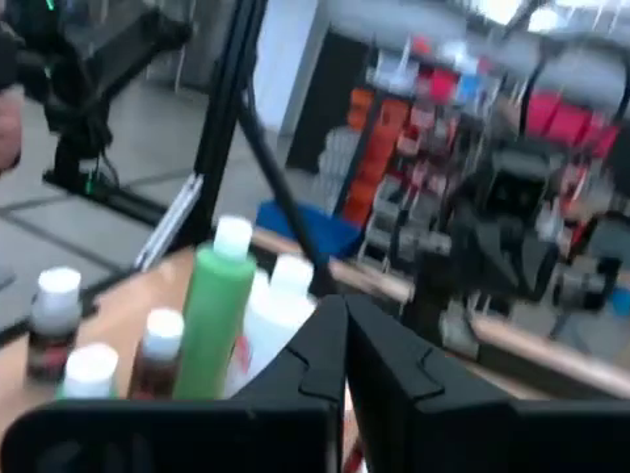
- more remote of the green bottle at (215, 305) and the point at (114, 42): point at (114, 42)
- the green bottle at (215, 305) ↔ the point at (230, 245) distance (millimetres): 49
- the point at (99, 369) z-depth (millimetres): 242
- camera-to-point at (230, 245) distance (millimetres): 330
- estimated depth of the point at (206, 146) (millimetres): 596
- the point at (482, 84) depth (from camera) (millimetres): 2006
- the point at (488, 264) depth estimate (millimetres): 336
